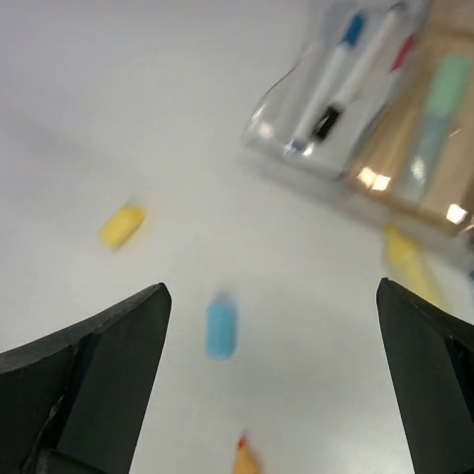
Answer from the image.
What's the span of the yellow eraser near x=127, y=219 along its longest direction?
Along its longest axis, the yellow eraser near x=127, y=219 measures 1.8 inches.

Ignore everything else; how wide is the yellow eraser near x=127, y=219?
The breadth of the yellow eraser near x=127, y=219 is about 0.9 inches.

